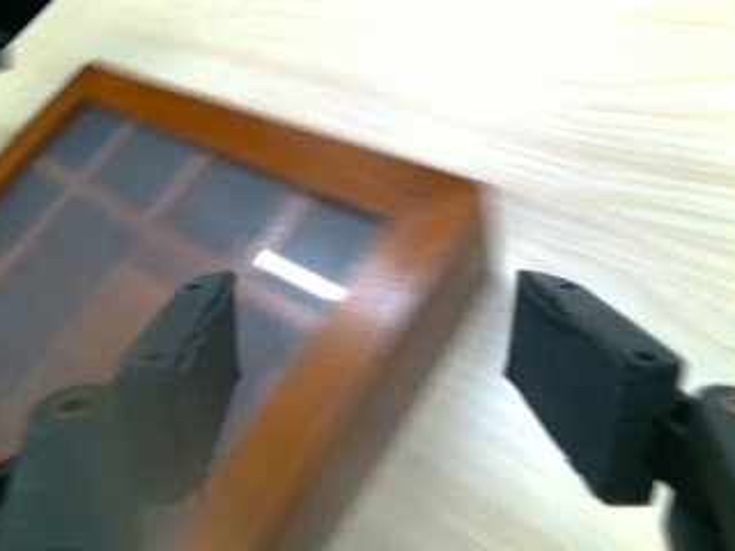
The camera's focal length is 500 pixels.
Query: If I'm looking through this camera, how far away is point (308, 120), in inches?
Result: 12
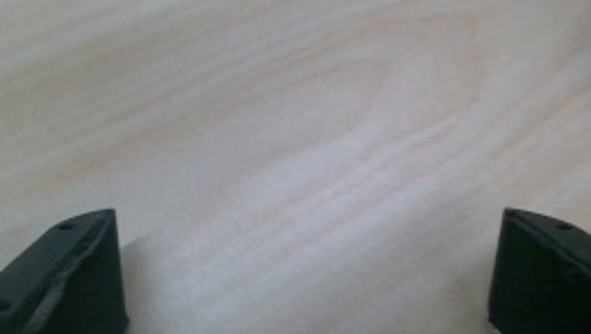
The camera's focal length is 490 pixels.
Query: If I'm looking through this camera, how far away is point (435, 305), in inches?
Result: 4
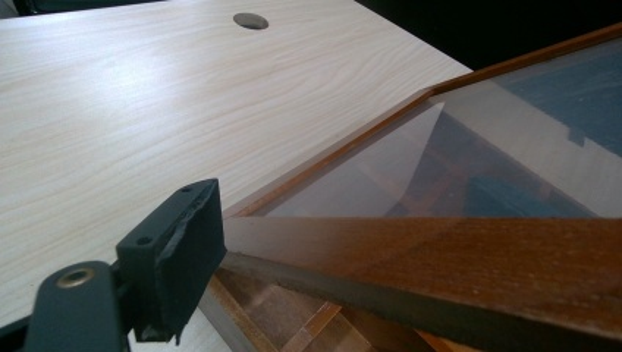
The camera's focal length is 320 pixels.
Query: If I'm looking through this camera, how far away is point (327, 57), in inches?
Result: 17
